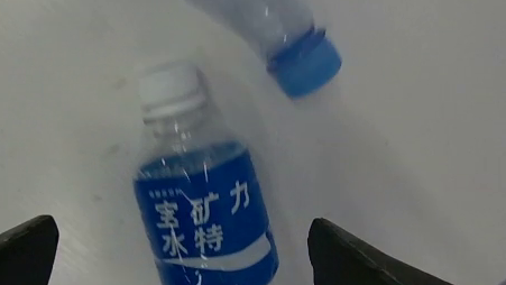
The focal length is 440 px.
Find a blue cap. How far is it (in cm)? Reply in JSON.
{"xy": [305, 64], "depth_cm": 21.1}
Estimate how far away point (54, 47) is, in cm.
22.1
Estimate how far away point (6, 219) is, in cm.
24.7
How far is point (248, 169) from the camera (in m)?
0.210
